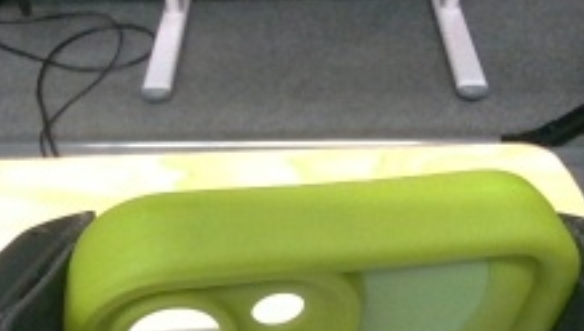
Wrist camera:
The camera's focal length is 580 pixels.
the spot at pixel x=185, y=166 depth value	35.7 centimetres.
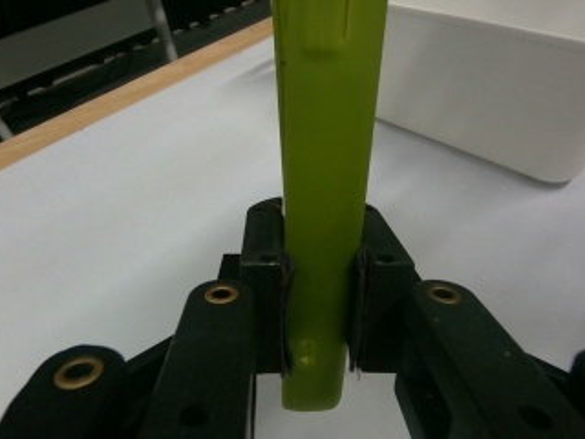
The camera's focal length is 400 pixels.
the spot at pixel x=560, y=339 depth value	19.6 centimetres.
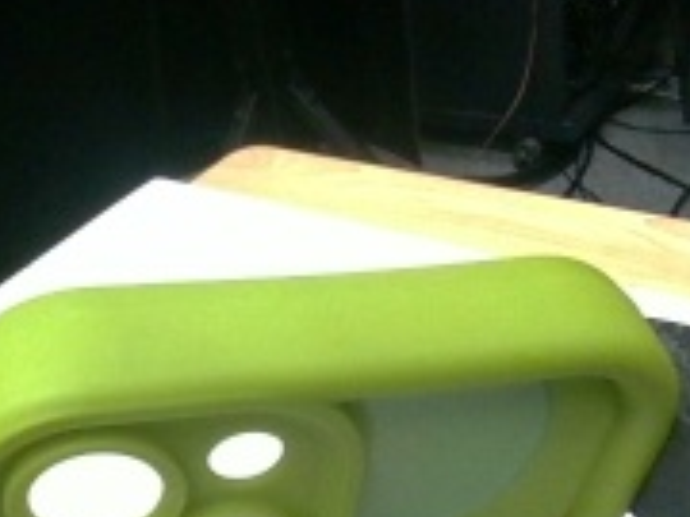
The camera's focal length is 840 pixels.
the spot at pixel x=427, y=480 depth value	8.4 centimetres.
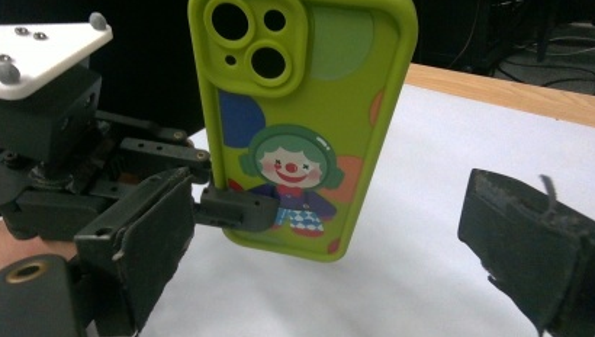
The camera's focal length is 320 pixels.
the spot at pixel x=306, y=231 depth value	17.5 centimetres.
